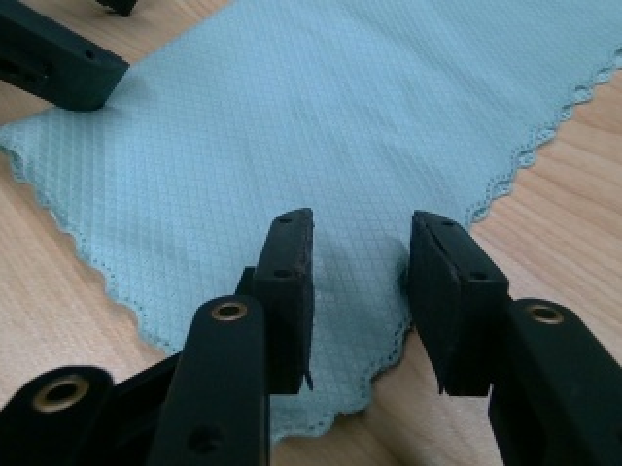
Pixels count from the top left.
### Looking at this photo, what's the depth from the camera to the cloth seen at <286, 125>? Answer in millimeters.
140

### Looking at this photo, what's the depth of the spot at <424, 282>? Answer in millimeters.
85

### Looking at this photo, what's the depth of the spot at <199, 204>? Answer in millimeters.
111

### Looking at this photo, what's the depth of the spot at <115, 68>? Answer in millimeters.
130

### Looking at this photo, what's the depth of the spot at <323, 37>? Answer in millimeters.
160

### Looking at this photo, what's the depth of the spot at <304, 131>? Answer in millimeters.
139

